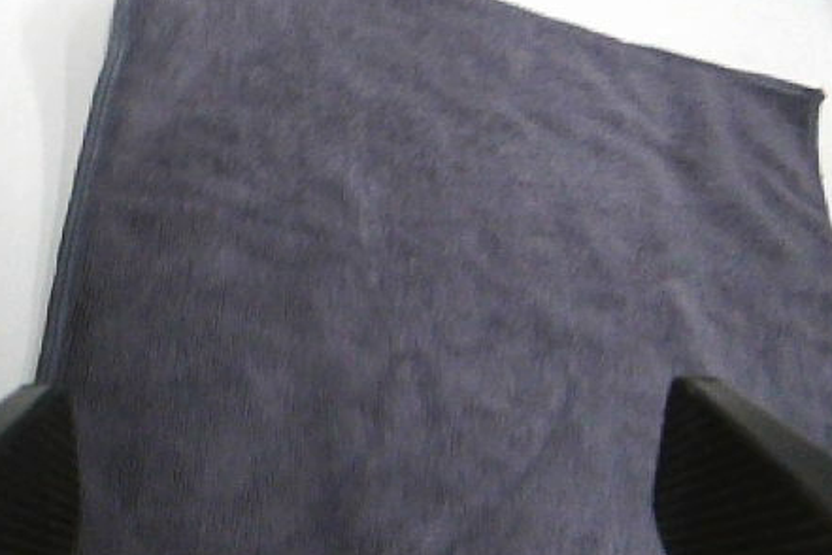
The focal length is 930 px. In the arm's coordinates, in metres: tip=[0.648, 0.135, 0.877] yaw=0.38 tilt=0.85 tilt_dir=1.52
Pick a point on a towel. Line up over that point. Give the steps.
Towel: pixel (465, 319)
Spot straight below the gripper: (106, 517)
Error right in the image ≈ 0.118 m
Error up in the image ≈ 0.069 m
Image right, in the arm's axes = (cos(yaw), sin(yaw)) = (cos(0.38), sin(0.38)) = (0.929, 0.371)
Image up, in the arm's axes = (-sin(yaw), cos(yaw)) = (-0.371, 0.929)
Move = error right × image right + error up × image up = 0.118 × (0.929, 0.371) + 0.069 × (-0.371, 0.929) = (0.084, 0.108) m
Goal = tip + move = (0.648, 0.135) + (0.084, 0.108) = (0.732, 0.243) m
Length of the move = √(0.084² + 0.108²) = 0.137 m
Already lined up (within 0.02 m)? 0.137 ≥ 0.02, so no
